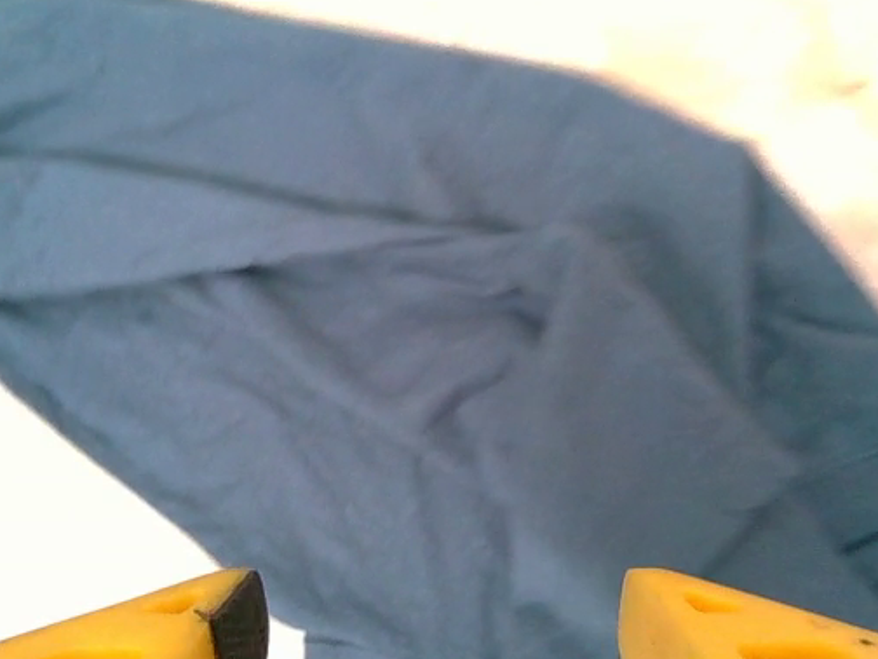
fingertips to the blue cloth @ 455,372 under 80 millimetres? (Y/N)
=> N.
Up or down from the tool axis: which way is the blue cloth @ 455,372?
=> Down.
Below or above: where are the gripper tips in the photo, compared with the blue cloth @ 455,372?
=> Below.
